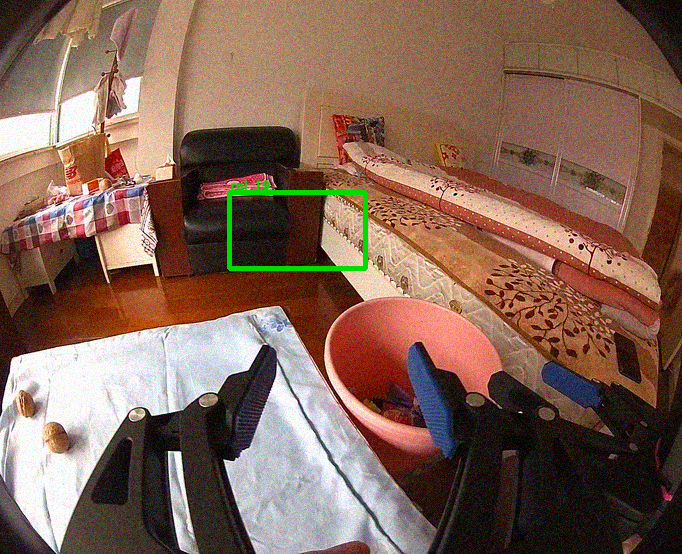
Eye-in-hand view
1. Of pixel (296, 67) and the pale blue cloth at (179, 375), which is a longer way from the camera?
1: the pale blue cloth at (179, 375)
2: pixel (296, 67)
2
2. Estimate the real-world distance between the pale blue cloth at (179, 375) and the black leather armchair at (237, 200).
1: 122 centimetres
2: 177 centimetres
1
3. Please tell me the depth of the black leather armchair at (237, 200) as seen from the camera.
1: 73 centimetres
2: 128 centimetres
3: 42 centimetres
2
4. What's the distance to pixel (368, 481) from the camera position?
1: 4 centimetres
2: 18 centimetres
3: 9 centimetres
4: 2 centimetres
2
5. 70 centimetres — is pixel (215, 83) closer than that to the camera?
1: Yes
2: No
2
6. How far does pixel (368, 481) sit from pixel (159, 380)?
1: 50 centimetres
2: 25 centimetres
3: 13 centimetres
2
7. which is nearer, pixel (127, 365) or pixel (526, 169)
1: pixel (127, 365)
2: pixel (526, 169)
1
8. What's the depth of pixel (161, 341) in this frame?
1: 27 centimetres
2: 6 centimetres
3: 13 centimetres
1
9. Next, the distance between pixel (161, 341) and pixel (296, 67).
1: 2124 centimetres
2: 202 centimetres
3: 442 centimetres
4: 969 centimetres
2
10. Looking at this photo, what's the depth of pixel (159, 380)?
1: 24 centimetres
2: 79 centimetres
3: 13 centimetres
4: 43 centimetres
1
